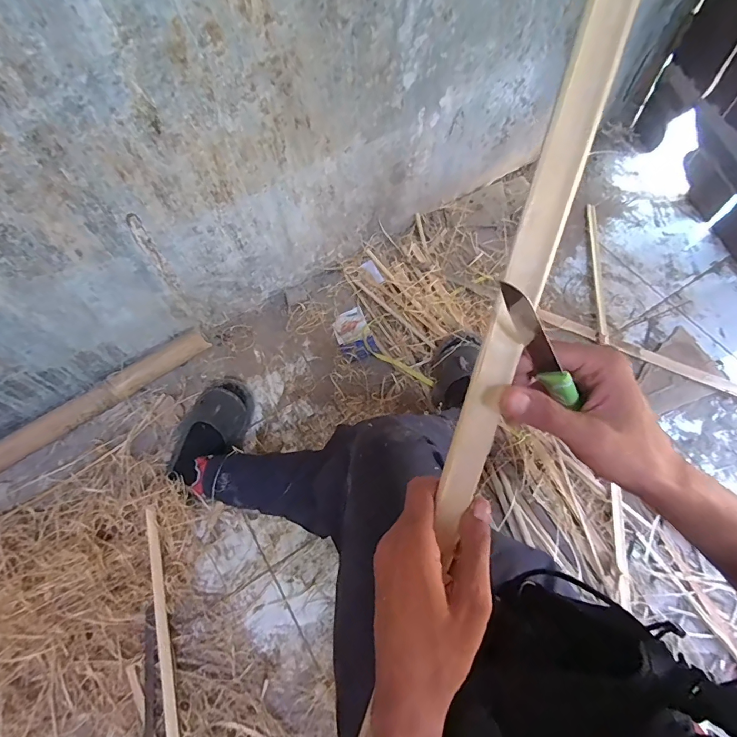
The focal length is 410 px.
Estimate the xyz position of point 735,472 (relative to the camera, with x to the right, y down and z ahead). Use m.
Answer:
(0.839, 0.239, 0.945)

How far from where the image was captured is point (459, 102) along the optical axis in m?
1.021

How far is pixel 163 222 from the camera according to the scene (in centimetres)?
81.4

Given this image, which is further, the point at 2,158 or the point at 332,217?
the point at 332,217

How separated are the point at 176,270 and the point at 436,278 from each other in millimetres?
654

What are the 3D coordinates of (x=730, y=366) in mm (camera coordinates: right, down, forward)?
(933, -5, 1064)

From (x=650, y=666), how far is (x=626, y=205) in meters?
1.391

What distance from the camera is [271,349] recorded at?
1.103 metres

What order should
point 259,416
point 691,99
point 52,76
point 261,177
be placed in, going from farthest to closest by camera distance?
point 691,99 → point 259,416 → point 261,177 → point 52,76

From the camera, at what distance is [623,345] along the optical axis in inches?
42.34

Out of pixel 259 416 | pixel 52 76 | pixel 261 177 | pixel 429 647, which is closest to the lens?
pixel 429 647

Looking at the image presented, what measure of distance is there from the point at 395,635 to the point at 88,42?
0.785m

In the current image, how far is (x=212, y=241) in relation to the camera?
3.005ft

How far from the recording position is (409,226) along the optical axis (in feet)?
4.144

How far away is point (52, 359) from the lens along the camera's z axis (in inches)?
36.09

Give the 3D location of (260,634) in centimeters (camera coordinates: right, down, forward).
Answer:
(-21.4, 52.7, 81.8)

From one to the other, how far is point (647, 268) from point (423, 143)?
2.453 ft

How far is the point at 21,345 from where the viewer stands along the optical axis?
2.777ft

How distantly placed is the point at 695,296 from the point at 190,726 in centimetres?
155.3

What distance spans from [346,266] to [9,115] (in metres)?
0.749

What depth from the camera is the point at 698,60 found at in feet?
3.958

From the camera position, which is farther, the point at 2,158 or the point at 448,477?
the point at 2,158

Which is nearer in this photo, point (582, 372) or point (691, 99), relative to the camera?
point (582, 372)
